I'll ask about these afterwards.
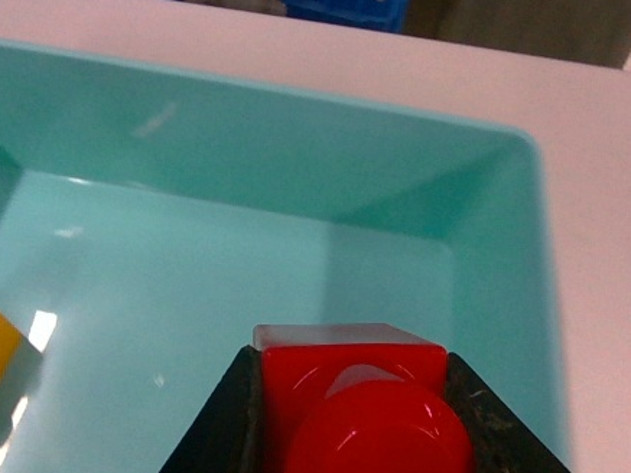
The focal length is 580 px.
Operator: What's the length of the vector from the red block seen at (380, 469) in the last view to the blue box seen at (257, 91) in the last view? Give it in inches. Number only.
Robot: 8.7
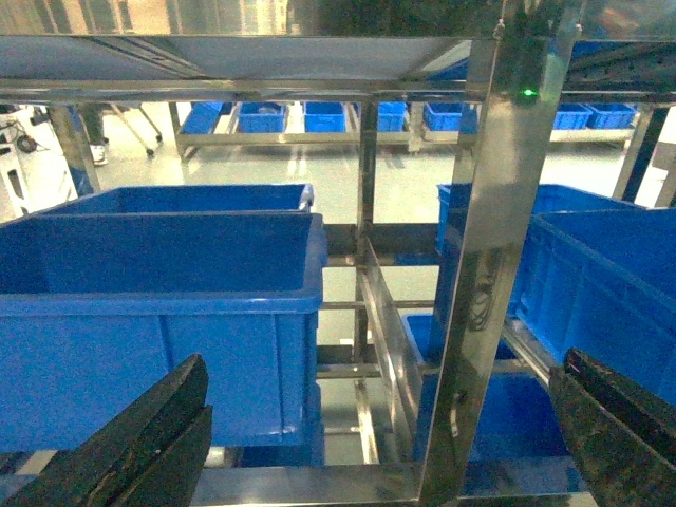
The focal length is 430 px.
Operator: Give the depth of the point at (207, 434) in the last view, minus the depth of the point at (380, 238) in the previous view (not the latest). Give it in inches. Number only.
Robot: -9.6
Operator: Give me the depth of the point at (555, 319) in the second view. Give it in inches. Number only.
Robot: 22.2
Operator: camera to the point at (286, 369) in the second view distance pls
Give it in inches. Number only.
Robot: 15.9
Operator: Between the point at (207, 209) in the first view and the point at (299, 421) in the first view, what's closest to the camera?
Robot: point at (299, 421) in the first view
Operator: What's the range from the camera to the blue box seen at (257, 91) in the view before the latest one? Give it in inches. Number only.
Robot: 10.6
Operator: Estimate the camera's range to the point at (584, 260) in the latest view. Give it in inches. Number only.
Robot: 19.4
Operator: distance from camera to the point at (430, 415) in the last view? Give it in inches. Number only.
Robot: 13.5
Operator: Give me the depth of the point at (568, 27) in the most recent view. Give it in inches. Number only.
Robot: 7.9
